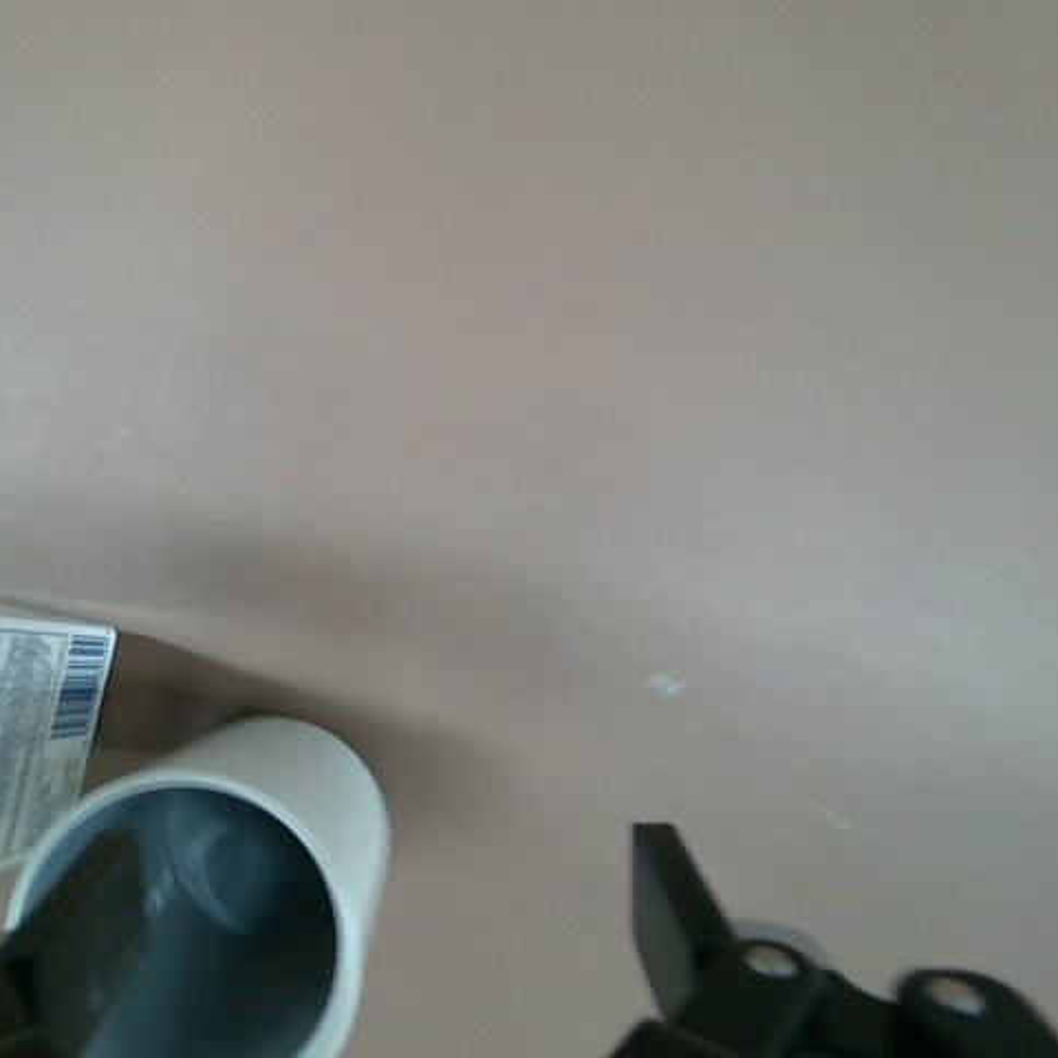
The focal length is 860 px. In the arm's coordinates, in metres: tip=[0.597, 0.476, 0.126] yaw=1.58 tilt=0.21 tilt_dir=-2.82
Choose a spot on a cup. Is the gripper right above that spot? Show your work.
Cup: pixel (232, 895)
Spot straight below the gripper: (432, 740)
Offset right in the image ≈ -0.061 m
Offset up in the image ≈ -0.043 m
Image right, in the arm's axes = (cos(yaw), sin(yaw)) = (cos(1.58), sin(1.58)) = (-0.009, 1.000)
Image up, in the arm's axes = (-sin(yaw), cos(yaw)) = (-1.000, -0.009)
Move = offset right · image right + offset up · image up = -0.061 · (-0.009, 1.000) + (-0.043) · (-1.000, -0.009) = (0.044, -0.061) m
Goal = tip + move = (0.597, 0.476) + (0.044, -0.061) = (0.641, 0.415) m
Length of the move = √(0.044² + (-0.061)²) = 0.075 m
Lined up (within 0.02 m)? 0.075 ≥ 0.02, so no
